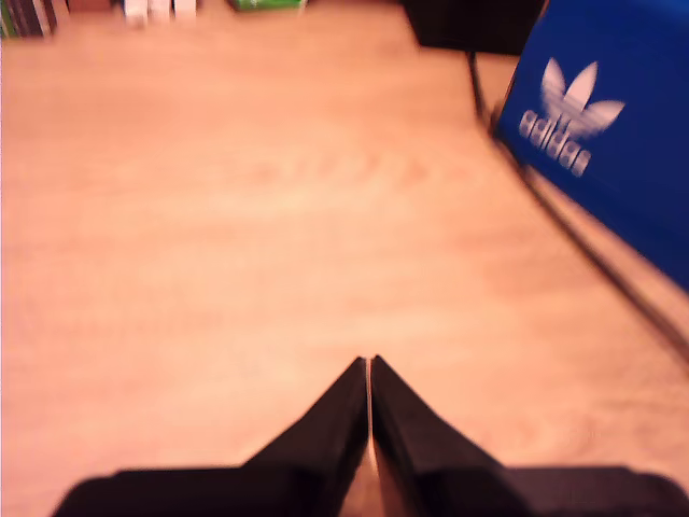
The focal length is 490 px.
Input: What distance is there between the spot at (328, 209) and the spot at (312, 151), in millimetres?
Output: My estimate is 55 mm.
Input: depth from camera for the spot at (154, 345)
Use millimetres.
Output: The spot at (154, 345) sits about 198 mm away.
Input: how far is the spot at (291, 177) from the spot at (154, 345) in real life
Use millimetres.
Output: Close to 128 mm.
Input: How far is the spot at (381, 227) located from the spot at (80, 93), in millimetres?
Output: That's roughly 210 mm.
Input: What's the depth of the spot at (312, 151) in this frame, in millimetres?
Output: It's about 304 mm away.
Input: How far off is the spot at (250, 237) from whoever took this picture, in millimetres?
Output: The spot at (250, 237) sits about 246 mm away.
Input: depth of the spot at (328, 209)
Use millimetres.
Output: 269 mm or so.
